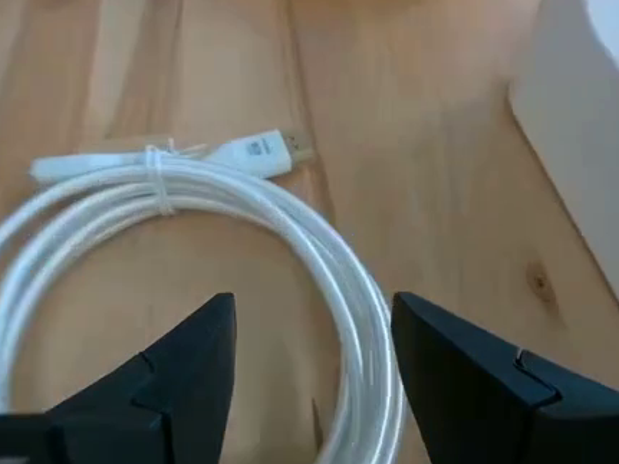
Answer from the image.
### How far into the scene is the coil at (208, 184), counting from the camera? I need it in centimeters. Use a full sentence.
Seen from the camera, the coil at (208, 184) lies at a depth of 17.1 centimeters.

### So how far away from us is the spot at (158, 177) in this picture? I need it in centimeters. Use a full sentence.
The spot at (158, 177) sits 16.9 centimeters from the camera.

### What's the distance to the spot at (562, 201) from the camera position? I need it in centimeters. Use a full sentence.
The distance between the lens and the spot at (562, 201) is 18.0 centimeters.

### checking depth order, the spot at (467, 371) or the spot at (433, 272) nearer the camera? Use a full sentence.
Of the spot at (433, 272) and the spot at (467, 371), the one nearer the lens is the spot at (467, 371).

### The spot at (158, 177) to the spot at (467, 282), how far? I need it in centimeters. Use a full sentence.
The real-world distance between the spot at (158, 177) and the spot at (467, 282) is approximately 11.6 centimeters.

